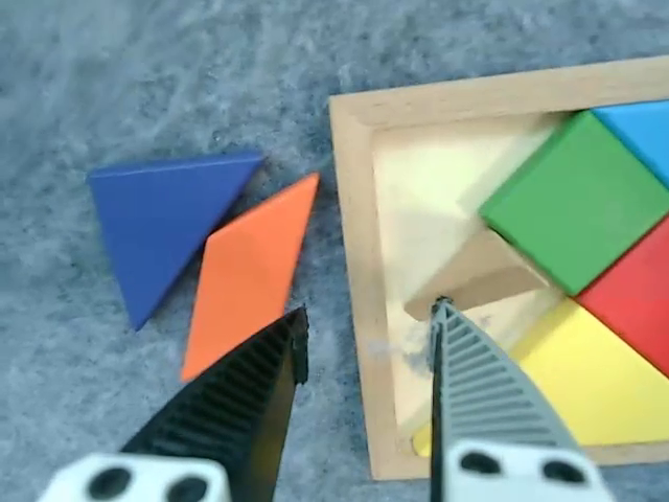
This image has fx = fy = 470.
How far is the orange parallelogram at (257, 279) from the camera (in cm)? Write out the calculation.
Physical size ≈ 2.5 cm
Endpoints: (202, 264), (289, 288)
Size in pixels = √((289 − 202)² + (288 − 264)²) = 90 px
Depth = focal length × physical size / size in pixels = 470 × 2.5 / 90 = 13.1 cm
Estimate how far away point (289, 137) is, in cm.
12.6
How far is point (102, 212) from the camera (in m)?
0.12
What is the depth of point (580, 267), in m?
0.12
